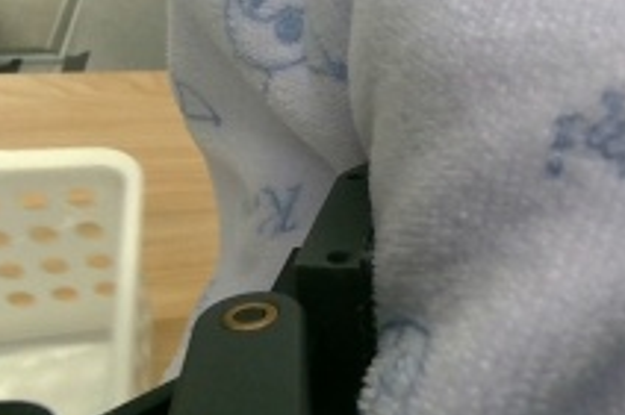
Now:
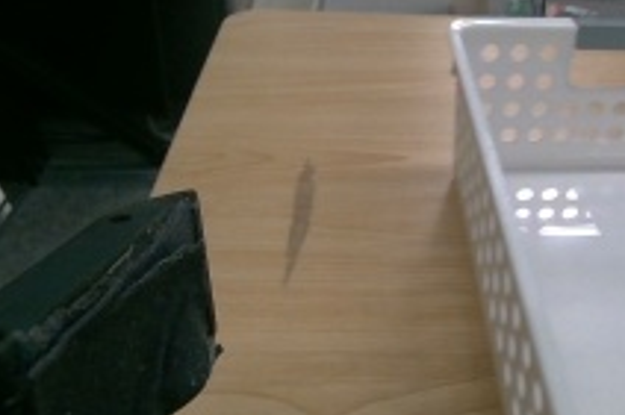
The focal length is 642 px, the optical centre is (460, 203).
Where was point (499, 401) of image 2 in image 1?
out of view
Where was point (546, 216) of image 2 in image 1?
out of view
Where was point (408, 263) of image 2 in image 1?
out of view
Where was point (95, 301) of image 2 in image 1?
on the gripper
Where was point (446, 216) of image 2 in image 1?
out of view
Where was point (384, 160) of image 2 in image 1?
out of view
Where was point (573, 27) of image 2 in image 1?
out of view
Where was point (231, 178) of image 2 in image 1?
out of view
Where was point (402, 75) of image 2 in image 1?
out of view
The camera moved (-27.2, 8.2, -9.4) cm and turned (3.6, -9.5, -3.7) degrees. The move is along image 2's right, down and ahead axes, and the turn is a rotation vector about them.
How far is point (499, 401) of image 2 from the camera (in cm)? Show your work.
In image 1: out of view, so can't triangulate
Depth by eye ≈ 24.3 cm
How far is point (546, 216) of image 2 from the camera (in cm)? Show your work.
In image 1: out of view, so can't triangulate
Depth by eye ≈ 32.6 cm
